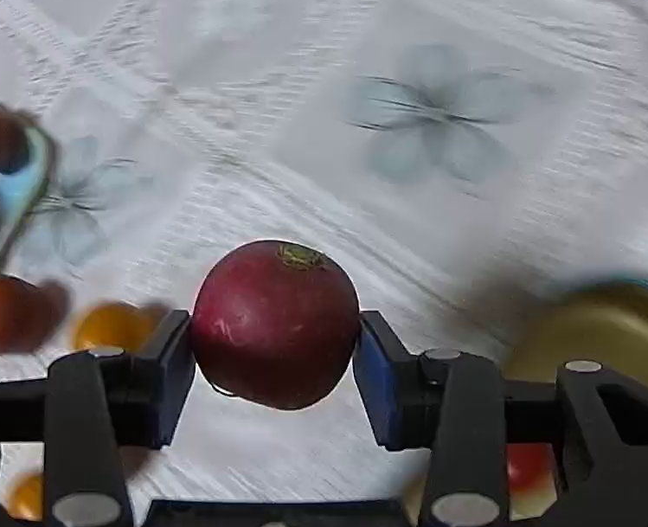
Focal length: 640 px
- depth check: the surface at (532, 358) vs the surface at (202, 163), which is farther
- the surface at (202, 163)
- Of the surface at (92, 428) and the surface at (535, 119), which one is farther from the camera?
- the surface at (535, 119)
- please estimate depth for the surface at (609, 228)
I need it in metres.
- 0.247 m
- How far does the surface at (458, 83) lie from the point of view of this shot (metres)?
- 0.278 m
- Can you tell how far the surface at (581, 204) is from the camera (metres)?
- 0.253 m
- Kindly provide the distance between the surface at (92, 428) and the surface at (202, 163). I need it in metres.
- 0.229 m
